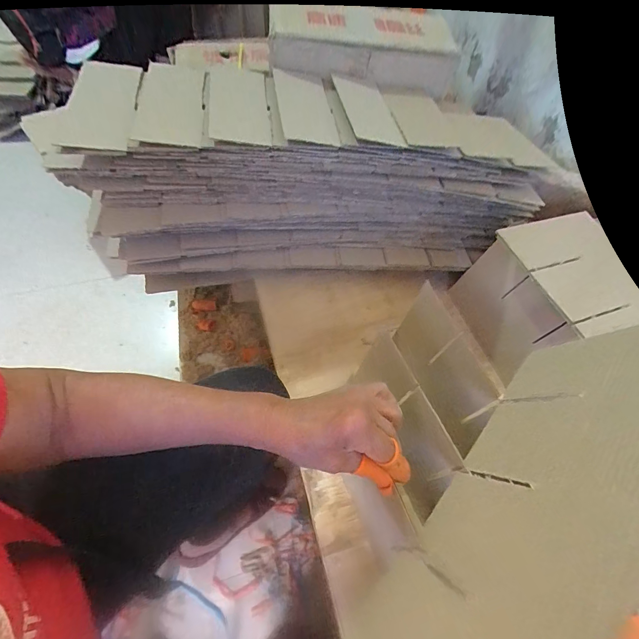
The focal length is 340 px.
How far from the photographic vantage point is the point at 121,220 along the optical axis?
1.561ft

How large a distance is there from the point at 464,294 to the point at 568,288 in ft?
0.589

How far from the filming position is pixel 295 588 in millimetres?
668

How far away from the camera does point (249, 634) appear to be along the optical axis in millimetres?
630

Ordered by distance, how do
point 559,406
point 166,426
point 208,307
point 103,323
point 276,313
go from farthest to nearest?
1. point 103,323
2. point 208,307
3. point 276,313
4. point 166,426
5. point 559,406

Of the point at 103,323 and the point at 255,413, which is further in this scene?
the point at 103,323

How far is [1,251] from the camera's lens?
98.6 centimetres

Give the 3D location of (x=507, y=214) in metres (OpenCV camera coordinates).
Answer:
(0.297, -0.167, 0.538)

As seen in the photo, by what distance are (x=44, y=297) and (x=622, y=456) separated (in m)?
1.222

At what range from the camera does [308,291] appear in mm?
598

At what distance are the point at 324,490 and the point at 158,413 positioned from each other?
0.249 metres

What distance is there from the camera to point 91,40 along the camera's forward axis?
479 millimetres

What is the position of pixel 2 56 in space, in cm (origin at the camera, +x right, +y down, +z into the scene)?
(-76.5, -63.4, 82.3)

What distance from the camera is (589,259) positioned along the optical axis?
17.80 inches

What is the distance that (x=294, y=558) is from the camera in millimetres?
691

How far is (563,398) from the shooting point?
0.901 ft

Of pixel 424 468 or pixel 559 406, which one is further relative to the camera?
pixel 424 468

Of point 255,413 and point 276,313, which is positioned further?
point 276,313

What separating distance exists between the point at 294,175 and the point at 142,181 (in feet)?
0.652

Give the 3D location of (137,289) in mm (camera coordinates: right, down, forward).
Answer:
(-518, -86, 967)

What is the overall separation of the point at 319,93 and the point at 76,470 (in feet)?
2.115

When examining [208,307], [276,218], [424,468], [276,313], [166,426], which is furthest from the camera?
[208,307]

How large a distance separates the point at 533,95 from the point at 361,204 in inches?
24.64
